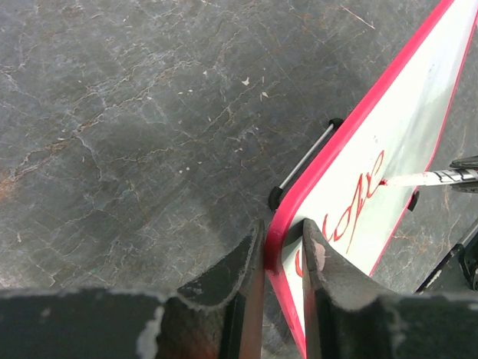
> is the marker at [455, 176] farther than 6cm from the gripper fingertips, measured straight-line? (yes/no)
yes
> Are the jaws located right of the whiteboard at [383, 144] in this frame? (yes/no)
no
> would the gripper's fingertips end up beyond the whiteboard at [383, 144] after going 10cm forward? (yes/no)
yes
